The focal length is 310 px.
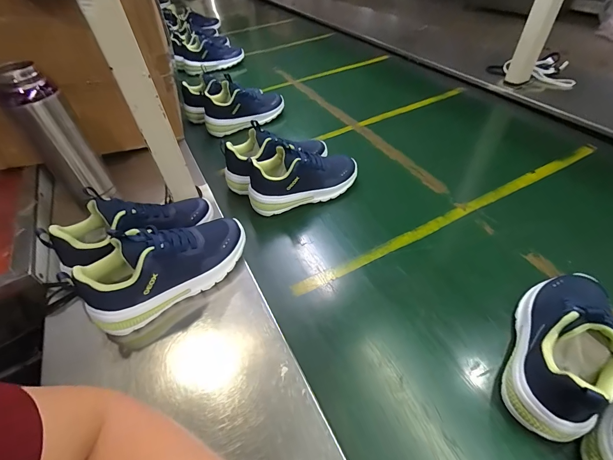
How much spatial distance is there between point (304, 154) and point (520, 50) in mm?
605

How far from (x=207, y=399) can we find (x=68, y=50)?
0.586 m

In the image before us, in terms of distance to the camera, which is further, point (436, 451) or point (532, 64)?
point (532, 64)

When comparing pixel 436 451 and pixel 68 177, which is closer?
pixel 436 451

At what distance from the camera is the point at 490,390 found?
0.357 metres

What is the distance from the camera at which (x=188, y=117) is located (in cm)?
81.1

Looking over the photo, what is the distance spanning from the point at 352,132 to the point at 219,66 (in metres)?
0.608

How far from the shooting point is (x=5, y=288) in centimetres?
42.0

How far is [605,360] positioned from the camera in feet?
0.960

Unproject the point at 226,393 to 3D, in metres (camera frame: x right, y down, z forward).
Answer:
(-0.087, 0.177, 0.337)

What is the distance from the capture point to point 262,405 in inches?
12.79

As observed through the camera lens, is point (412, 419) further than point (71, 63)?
No

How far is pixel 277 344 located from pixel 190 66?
101.5cm

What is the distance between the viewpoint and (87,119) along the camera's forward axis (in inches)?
23.87

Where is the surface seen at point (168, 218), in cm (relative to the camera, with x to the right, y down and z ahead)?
(-19.9, -1.7, 44.9)

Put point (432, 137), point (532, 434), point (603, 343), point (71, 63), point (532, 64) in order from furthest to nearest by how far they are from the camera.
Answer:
point (432, 137) > point (532, 64) > point (71, 63) > point (532, 434) > point (603, 343)

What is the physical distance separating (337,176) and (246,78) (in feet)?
2.477

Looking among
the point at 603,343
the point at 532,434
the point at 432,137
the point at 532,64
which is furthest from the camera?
the point at 432,137

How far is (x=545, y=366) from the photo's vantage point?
0.298 meters

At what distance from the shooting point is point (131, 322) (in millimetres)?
374

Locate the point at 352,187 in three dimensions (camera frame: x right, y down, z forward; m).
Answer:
(0.088, -0.080, 0.591)

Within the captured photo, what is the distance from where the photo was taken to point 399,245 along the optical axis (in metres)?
0.501

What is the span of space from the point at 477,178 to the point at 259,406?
0.913m
